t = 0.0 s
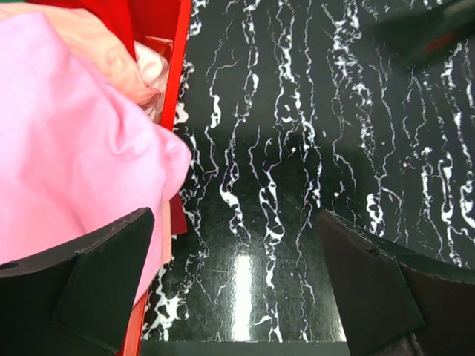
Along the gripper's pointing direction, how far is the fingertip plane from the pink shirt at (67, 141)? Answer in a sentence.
The forward distance from the fingertips along the approach axis to the pink shirt at (67, 141) is 10.1 cm.
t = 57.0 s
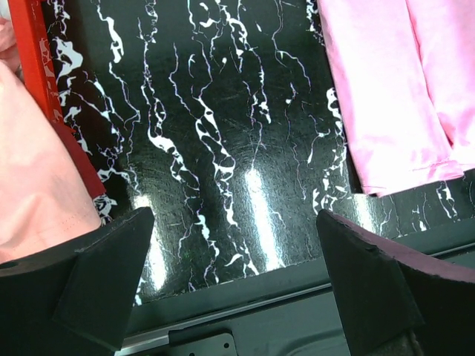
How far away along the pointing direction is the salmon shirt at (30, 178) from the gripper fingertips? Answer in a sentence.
The forward distance from the fingertips along the approach axis to the salmon shirt at (30, 178) is 6.4 cm.
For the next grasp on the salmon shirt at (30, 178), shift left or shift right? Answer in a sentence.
The lateral correction needed for the salmon shirt at (30, 178) is to the left.
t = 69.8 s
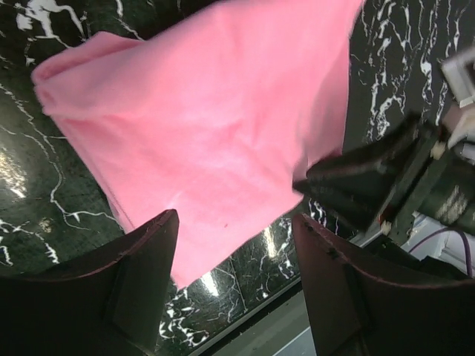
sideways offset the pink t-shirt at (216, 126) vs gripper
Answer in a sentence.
The horizontal offset in the image from the tool tip to the pink t-shirt at (216, 126) is 1.6 cm left.
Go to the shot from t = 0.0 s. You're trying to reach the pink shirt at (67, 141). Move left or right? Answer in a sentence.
Relative to the gripper, the pink shirt at (67, 141) is on the left.
